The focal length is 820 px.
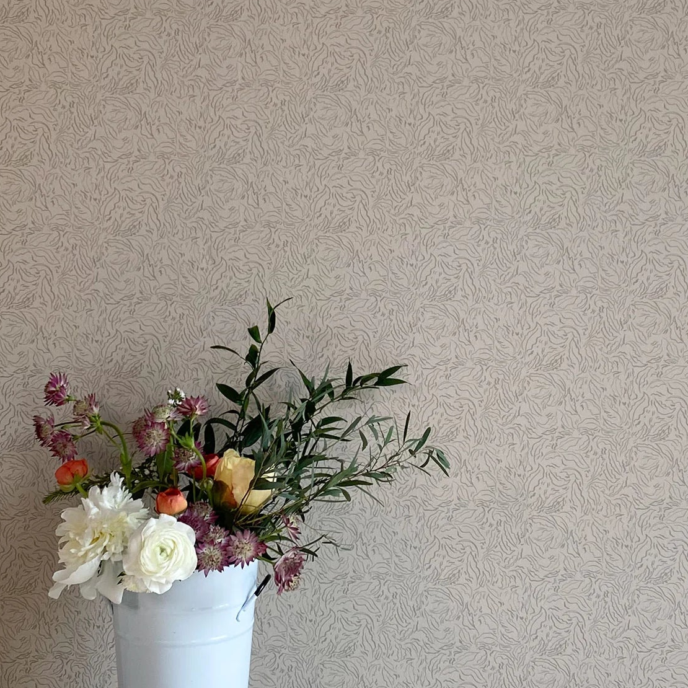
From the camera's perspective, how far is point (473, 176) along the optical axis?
1.15 meters

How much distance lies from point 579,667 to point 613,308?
1.69ft

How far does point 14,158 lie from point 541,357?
0.80 m

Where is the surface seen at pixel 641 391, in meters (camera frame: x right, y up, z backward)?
(0.42, -0.07, -1.16)

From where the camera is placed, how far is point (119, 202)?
1168 millimetres

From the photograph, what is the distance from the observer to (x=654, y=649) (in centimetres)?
118

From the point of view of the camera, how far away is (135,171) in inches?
45.8

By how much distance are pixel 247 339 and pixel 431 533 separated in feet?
1.25

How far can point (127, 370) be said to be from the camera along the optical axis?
1.18m

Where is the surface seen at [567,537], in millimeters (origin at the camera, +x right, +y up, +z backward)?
(318, -274, -1175)

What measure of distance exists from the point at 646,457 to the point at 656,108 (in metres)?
0.49

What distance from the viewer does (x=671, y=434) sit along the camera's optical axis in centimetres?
116

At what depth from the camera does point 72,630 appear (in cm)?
120

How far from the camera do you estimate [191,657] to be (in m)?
0.98

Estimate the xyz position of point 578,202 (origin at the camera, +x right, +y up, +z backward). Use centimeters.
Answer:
(33, 20, -115)

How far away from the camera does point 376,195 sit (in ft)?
3.79

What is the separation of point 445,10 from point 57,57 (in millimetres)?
551

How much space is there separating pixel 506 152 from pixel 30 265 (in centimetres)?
69
